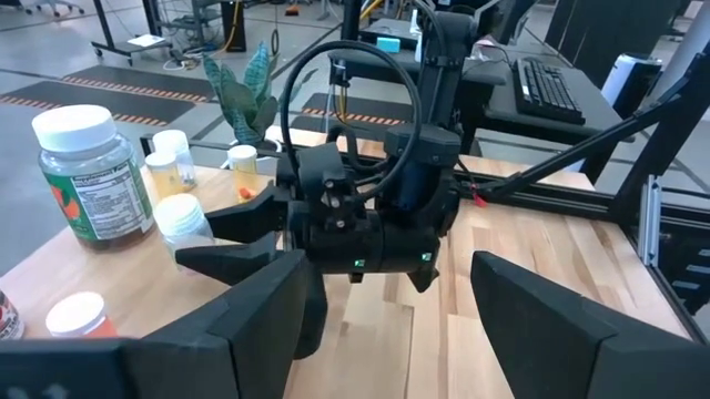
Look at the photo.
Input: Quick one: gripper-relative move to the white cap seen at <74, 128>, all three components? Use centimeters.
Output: 21.8 cm left / 1.8 cm up / 16.6 cm forward
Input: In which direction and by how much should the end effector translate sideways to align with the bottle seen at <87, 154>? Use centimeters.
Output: 21.5 cm left
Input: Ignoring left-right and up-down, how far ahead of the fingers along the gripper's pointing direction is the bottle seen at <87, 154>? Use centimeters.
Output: 16.7 cm
